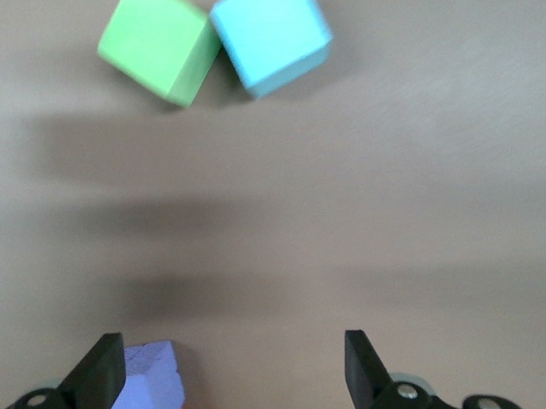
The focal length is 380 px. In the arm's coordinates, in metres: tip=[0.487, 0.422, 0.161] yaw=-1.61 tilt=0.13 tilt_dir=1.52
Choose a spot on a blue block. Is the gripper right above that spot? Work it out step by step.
Blue block: pixel (272, 28)
Where the gripper would land: (271, 246)
Gap right in the picture ≈ 0.009 m
Gap up in the picture ≈ 0.161 m
Picture right, in the arm's axes = (cos(yaw), sin(yaw)) = (cos(-1.61), sin(-1.61)) = (-0.039, -0.999)
Picture up, in the arm's axes = (-sin(yaw), cos(yaw)) = (0.999, -0.039)
Move = gap right × picture right + gap up × picture up = 0.009 × (-0.039, -0.999) + 0.161 × (0.999, -0.039) = (0.160, -0.015) m
New position = tip + move = (0.487, 0.422) + (0.160, -0.015) = (0.647, 0.407) m
Distance to move = √(0.160² + (-0.015)²) = 0.161 m
Lined up (within 0.02 m)? 0.161 ≥ 0.02, so no
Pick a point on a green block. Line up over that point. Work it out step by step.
Green block: pixel (160, 39)
Where the gripper would land: (271, 246)
Gap right in the picture ≈ -0.066 m
Gap up in the picture ≈ 0.158 m
Picture right, in the arm's axes = (cos(yaw), sin(yaw)) = (cos(-1.61), sin(-1.61)) = (-0.039, -0.999)
Picture up, in the arm's axes = (-sin(yaw), cos(yaw)) = (0.999, -0.039)
Move = gap right × picture right + gap up × picture up = -0.066 × (-0.039, -0.999) + 0.158 × (0.999, -0.039) = (0.160, 0.060) m
New position = tip + move = (0.487, 0.422) + (0.160, 0.060) = (0.647, 0.482) m
Distance to move = √(0.160² + 0.060²) = 0.171 m
Lined up already (within 0.02 m)? 0.171 ≥ 0.02, so no
